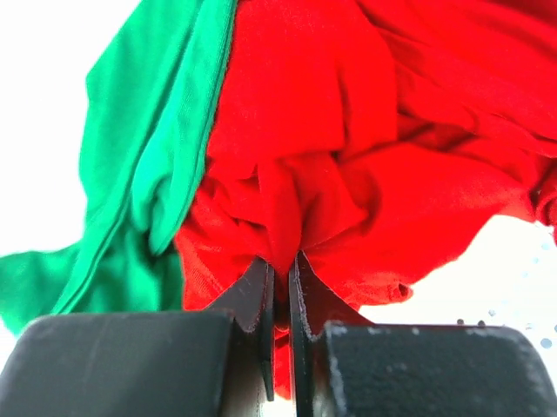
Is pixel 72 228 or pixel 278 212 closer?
pixel 278 212

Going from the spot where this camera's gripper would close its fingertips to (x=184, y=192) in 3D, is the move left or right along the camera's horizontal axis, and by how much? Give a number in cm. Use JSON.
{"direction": "left", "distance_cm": 4.4}

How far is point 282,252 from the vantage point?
0.129 meters

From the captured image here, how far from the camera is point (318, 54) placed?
5.54 inches

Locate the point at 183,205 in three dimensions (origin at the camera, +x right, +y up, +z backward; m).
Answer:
(-0.047, 0.004, -0.156)

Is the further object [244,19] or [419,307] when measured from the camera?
[419,307]

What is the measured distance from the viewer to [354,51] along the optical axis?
14.5cm

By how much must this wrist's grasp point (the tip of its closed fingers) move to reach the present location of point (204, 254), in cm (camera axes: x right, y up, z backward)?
(-3.6, -0.1, -0.8)

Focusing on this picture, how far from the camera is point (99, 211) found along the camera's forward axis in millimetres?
177

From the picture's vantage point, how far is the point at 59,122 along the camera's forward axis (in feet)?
0.730

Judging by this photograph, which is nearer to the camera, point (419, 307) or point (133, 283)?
point (133, 283)

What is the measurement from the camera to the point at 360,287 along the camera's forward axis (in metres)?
0.173

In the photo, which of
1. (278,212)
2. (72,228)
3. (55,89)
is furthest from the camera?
(72,228)

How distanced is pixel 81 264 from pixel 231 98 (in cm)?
11.3

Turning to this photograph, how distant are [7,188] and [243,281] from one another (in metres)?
0.236

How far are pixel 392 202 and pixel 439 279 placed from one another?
0.123 meters

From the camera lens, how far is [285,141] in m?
0.139

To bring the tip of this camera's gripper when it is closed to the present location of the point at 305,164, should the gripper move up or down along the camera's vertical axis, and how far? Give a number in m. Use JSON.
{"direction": "up", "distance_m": 0.039}

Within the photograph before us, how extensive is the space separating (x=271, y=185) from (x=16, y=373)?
10.9 centimetres

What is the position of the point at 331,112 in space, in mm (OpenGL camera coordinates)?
(19, 42, -143)

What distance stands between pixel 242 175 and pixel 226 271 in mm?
44

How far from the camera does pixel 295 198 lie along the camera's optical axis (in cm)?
13.7

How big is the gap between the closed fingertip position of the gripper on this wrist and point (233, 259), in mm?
22

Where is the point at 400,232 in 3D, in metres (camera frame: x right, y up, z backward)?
(0.054, -0.009, -0.160)

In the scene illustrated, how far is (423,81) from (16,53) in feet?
0.782

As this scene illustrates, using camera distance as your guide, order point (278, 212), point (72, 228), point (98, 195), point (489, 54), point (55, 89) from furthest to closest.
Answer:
1. point (72, 228)
2. point (55, 89)
3. point (98, 195)
4. point (489, 54)
5. point (278, 212)

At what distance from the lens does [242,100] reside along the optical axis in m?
0.141
